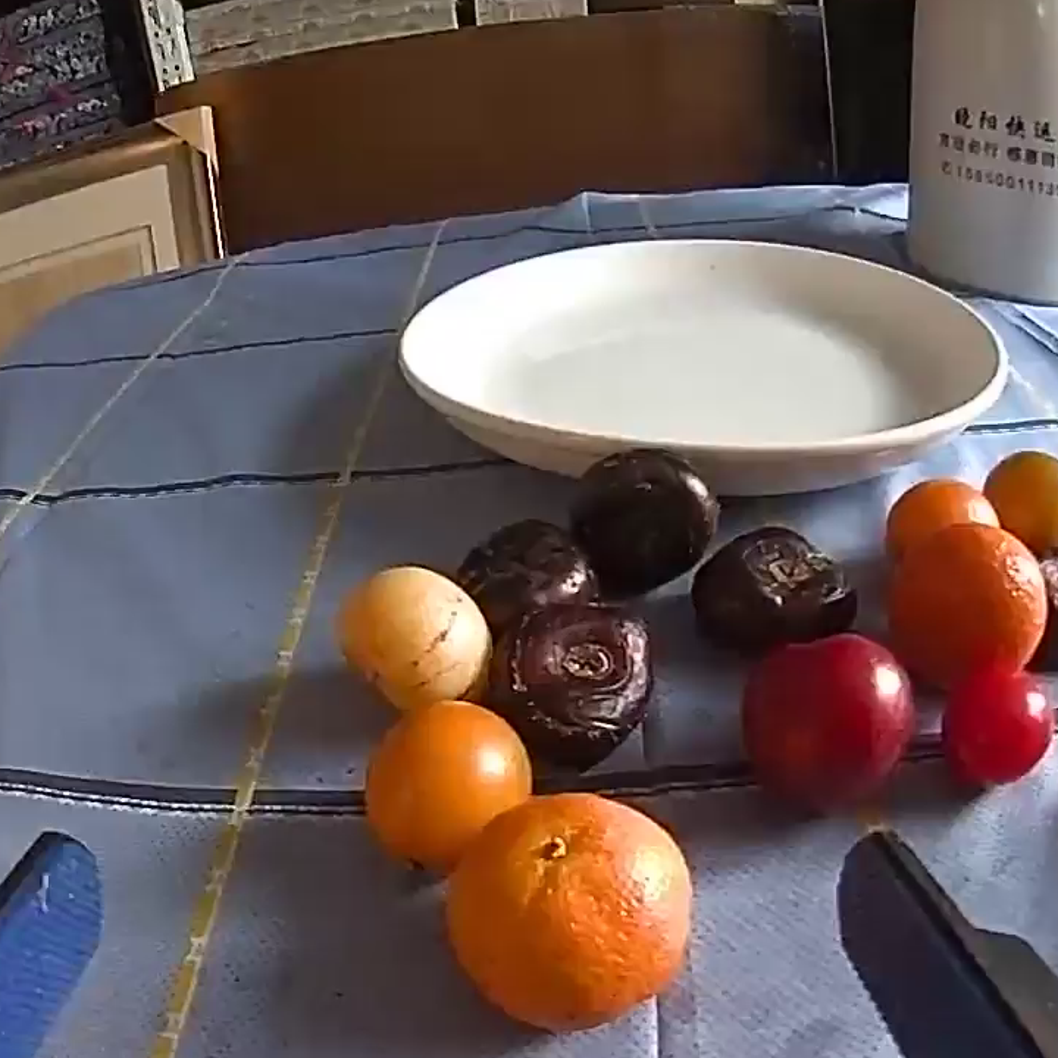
Input: Looking at the picture, what's the actual width of the pale yellow-orange round fruit at x=410, y=628, in centimeters? Leave out the unit.
Output: 3.9
Input: How wide is the big orange at x=573, y=894 where the fingers would close on it, in centimeters? Leave out the unit.
Output: 4.5
Input: What's nearer the camera in this picture, the round white ceramic plate at x=794, y=369 or the big orange at x=573, y=894?
Output: big orange
Input: Determine whether the red fruit at x=828, y=709 or the pale yellow-orange round fruit at x=410, y=628 is closer to the camera.
Output: red fruit
